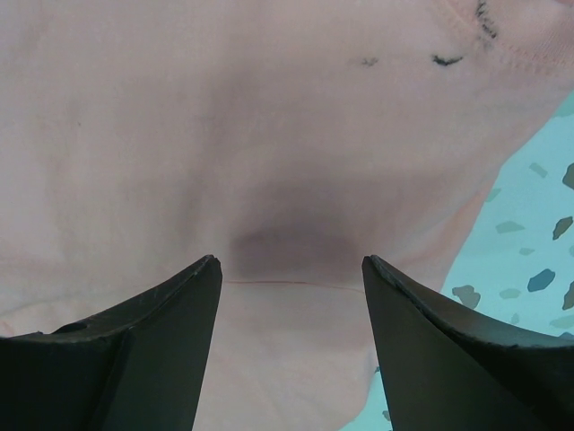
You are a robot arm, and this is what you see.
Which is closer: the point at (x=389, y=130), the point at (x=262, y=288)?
point at (x=389, y=130)

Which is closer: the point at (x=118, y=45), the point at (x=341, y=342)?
point at (x=118, y=45)

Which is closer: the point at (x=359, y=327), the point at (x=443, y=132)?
point at (x=443, y=132)

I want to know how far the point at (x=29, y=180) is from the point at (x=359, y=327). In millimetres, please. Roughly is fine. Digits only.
175

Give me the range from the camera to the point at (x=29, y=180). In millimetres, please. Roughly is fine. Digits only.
152

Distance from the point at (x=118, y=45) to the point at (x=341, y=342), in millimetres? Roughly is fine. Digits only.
177

